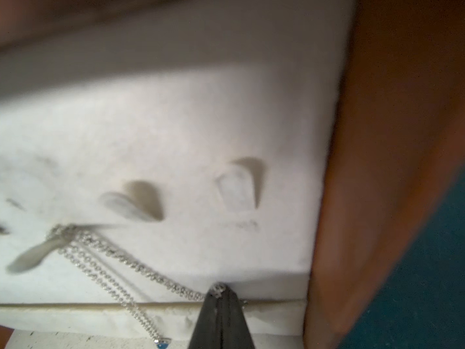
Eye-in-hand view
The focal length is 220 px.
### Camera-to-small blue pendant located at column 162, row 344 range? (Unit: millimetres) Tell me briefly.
Its depth is about 137 millimetres.

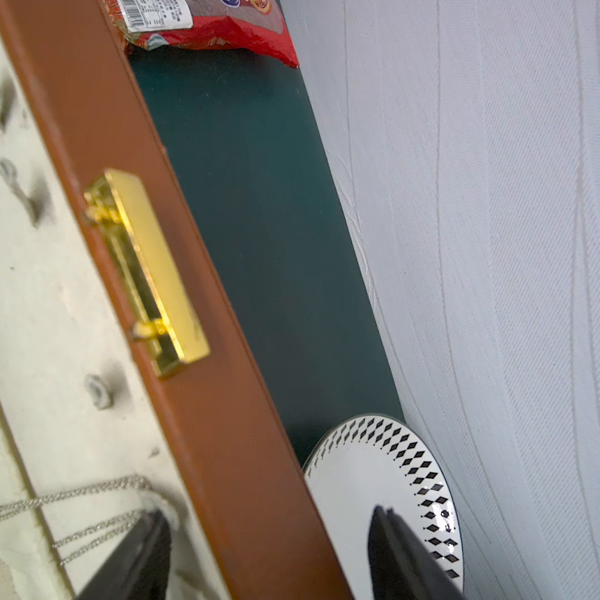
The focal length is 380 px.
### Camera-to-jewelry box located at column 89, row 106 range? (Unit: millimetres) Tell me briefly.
Its depth is about 73 millimetres.

